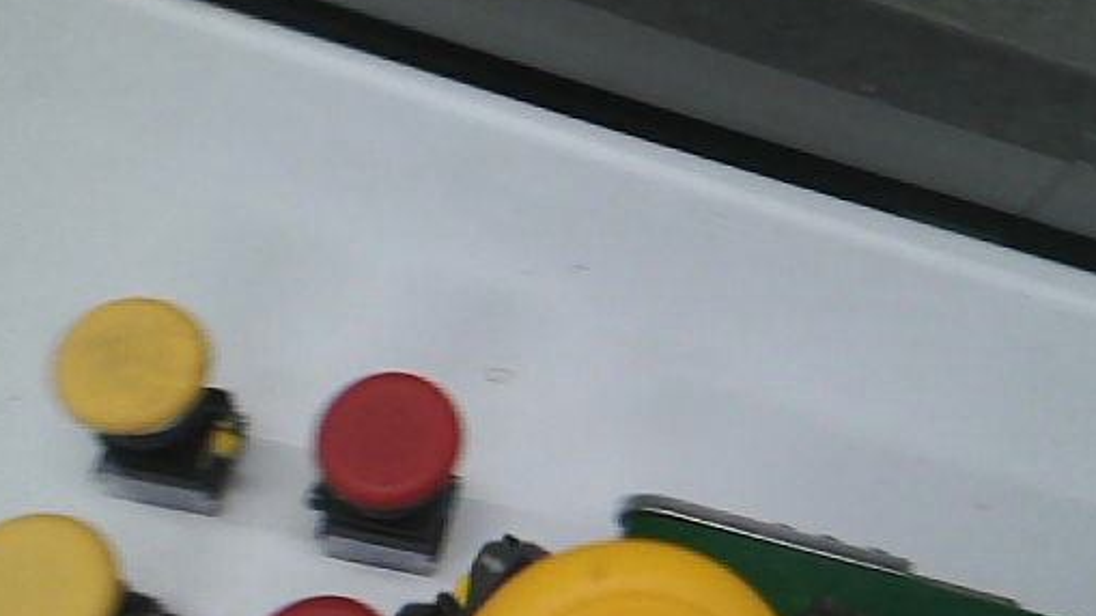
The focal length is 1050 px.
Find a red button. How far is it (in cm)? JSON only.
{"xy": [392, 429], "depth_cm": 27.4}
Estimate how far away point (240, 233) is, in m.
0.37
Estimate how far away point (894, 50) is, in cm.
34.8
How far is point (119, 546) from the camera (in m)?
0.32
